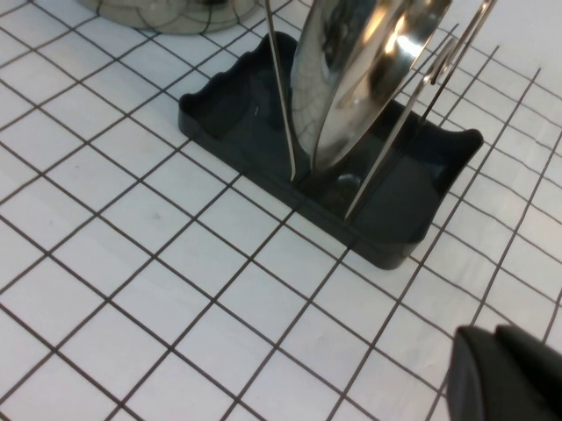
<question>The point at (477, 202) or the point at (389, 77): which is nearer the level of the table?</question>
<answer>the point at (477, 202)</answer>
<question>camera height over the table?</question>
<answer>30.0 cm</answer>
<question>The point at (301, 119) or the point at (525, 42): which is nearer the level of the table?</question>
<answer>the point at (525, 42)</answer>
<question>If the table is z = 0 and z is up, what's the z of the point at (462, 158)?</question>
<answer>1.7 cm</answer>
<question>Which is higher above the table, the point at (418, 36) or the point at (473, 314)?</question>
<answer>the point at (418, 36)</answer>
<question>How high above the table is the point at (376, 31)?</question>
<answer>16.4 cm</answer>
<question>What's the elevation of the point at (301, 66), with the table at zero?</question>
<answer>13.0 cm</answer>
